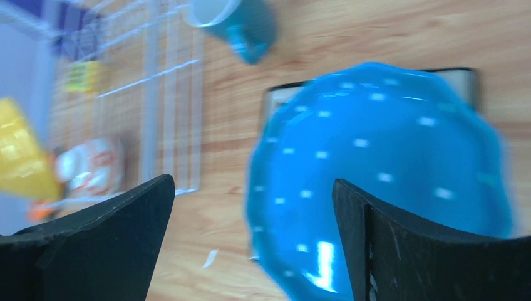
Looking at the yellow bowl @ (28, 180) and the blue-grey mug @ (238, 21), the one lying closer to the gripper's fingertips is the blue-grey mug.
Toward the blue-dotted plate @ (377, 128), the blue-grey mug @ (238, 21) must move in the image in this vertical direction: down.
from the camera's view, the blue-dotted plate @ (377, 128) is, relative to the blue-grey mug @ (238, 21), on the right.
